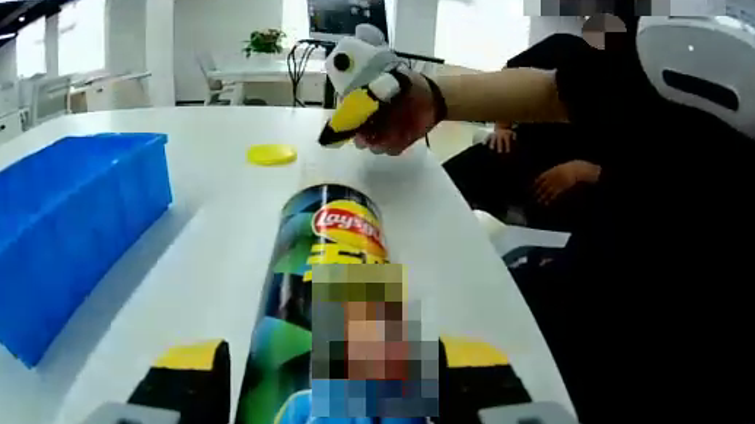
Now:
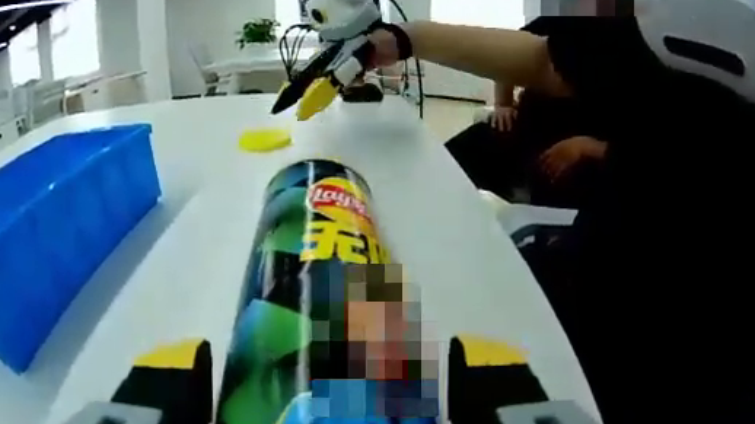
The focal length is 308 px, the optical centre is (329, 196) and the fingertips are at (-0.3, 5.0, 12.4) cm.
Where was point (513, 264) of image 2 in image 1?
[504, 284]
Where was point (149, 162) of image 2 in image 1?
[162, 171]
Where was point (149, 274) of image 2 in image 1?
[159, 280]
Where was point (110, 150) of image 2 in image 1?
[126, 158]
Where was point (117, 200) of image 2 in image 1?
[131, 207]
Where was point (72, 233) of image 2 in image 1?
[86, 238]
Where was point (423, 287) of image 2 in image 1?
[423, 307]
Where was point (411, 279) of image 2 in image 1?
[411, 298]
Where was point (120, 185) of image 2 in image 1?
[134, 193]
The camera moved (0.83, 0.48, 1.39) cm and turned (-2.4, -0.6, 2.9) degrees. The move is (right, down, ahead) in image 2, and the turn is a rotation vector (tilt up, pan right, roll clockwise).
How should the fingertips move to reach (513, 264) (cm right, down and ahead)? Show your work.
Same point in image 1: (504, 284)
Lens distortion: too large to triangulate
Depth: about 19.1 cm
Right of the camera: about 13.4 cm
Down from the camera: about 5.0 cm
Offset = (right, down, depth) - fingertips = (13.4, 5.0, 19.1) - (-0.3, 5.0, 12.4) = (13.7, 0.0, 6.7) cm
Is that point where the fingertips would close? no
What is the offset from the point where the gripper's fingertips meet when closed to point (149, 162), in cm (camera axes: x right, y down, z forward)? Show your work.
Same point in image 1: (162, 171)
Lens distortion: too large to triangulate
Depth: about 24.8 cm
Right of the camera: about -16.7 cm
Down from the camera: about -3.1 cm
Offset = (right, down, depth) - fingertips = (-16.7, -3.1, 24.8) - (-0.3, 5.0, 12.4) = (-16.4, -8.1, 12.4) cm
Is that point where the fingertips would close? no
